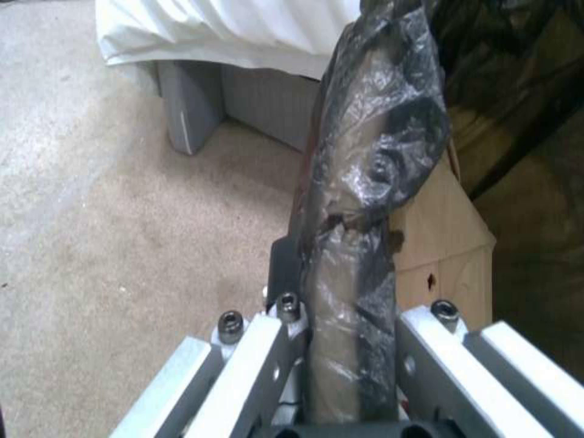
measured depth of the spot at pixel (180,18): 419 millimetres
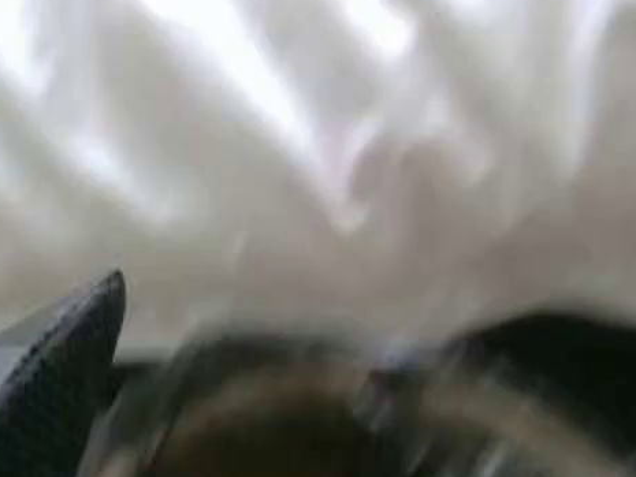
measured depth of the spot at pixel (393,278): 392 millimetres
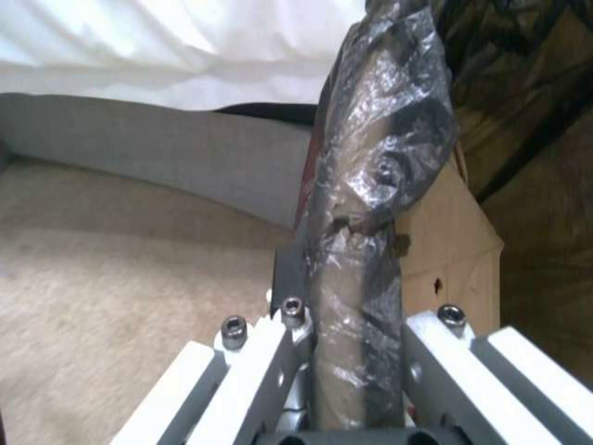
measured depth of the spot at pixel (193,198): 614 millimetres
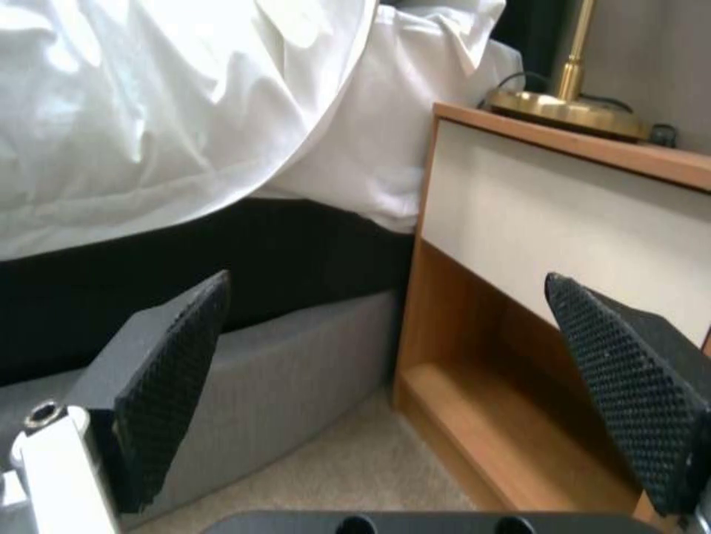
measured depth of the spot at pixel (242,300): 505 millimetres
